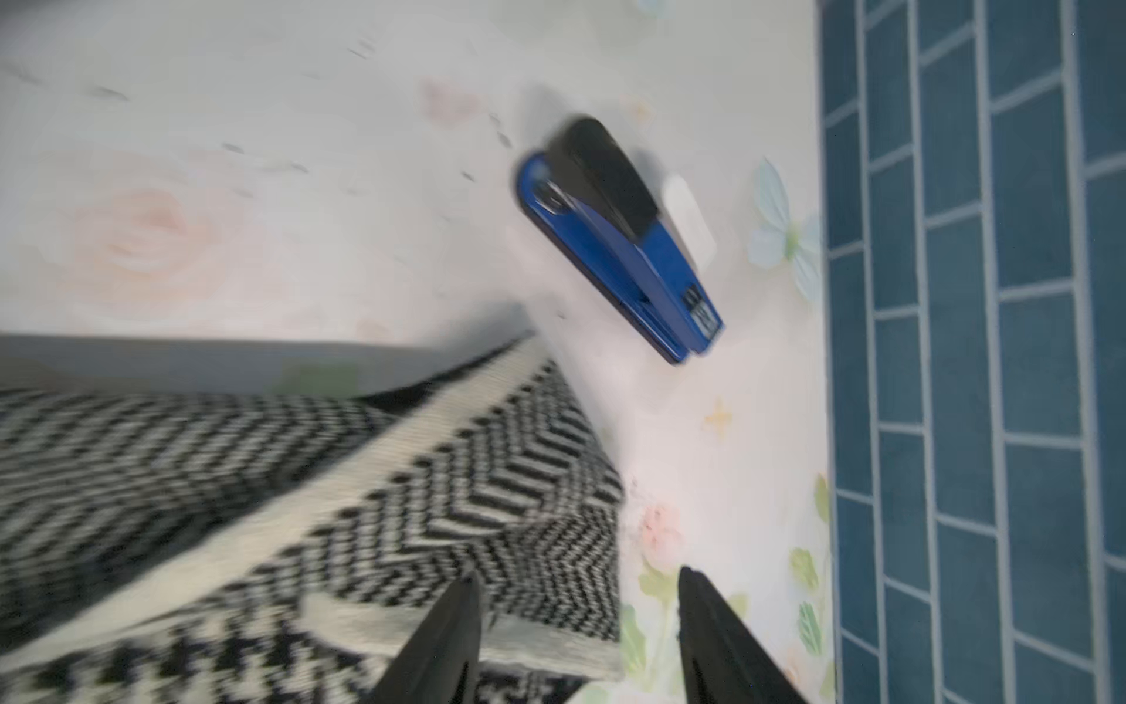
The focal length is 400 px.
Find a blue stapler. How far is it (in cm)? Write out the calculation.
Position in the image: (622, 238)
Edges: (544, 146), (713, 344)
Span in the image = sqrt((713 - 544)**2 + (344 - 146)**2) = 260 px
Actual span ~ 14.3 cm
Distance from the camera = focal length * actual span / span in the image = 400 * 14.3 / 260 = 22.0 cm
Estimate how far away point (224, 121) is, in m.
0.184
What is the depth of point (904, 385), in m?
0.327
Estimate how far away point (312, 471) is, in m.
0.154
